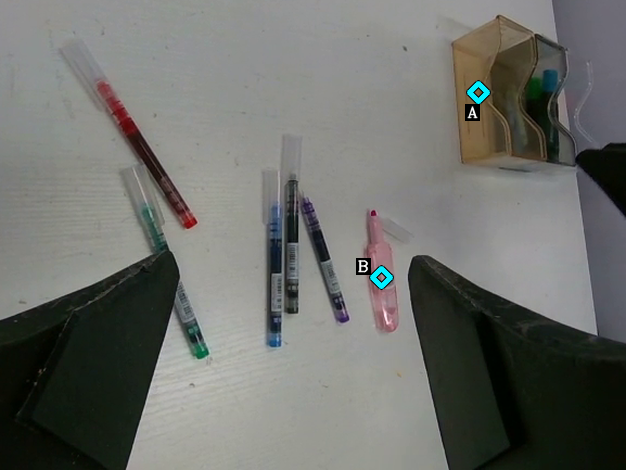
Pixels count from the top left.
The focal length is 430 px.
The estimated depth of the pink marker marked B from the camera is 41 cm.
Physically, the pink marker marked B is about 12 cm in length.
